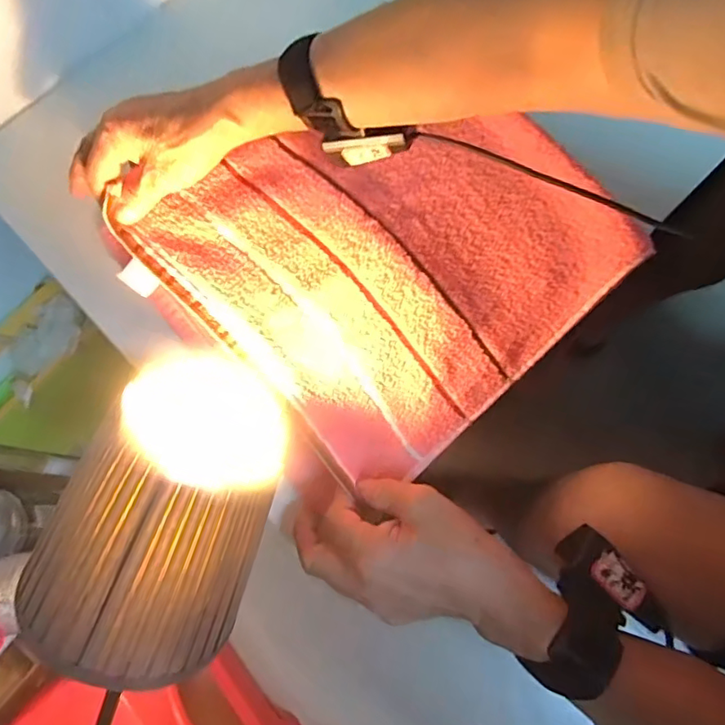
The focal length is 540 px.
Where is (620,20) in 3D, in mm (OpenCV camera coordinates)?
(119, -157, 247)

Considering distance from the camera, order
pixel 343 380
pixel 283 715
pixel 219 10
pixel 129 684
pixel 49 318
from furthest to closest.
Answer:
pixel 283 715 > pixel 49 318 > pixel 219 10 > pixel 343 380 > pixel 129 684

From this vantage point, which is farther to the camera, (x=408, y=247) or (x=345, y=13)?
(x=345, y=13)

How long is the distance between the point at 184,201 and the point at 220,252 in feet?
0.171

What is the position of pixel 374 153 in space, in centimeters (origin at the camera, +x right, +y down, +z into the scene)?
(0.9, -16.0, 41.2)

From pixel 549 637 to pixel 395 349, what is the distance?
0.224 meters

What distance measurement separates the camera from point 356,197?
460 mm

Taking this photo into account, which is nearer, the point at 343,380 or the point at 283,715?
the point at 343,380

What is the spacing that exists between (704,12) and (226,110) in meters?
0.275

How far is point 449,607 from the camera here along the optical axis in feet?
1.075

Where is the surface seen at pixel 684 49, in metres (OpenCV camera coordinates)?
(0.139, -0.135, 0.233)

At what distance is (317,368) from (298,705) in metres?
0.577

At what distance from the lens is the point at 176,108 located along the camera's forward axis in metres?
0.373

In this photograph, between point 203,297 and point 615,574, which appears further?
point 203,297

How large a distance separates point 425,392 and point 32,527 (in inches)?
22.67

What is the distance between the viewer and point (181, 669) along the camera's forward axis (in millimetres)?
337

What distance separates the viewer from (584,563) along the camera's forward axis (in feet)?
1.132

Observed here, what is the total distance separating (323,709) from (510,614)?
0.579 m

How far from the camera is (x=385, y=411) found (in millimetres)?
420

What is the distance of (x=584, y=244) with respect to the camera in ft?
1.472

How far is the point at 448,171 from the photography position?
47.2cm

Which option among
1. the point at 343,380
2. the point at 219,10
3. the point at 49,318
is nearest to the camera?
the point at 343,380

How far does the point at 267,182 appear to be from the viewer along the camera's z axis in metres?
0.466
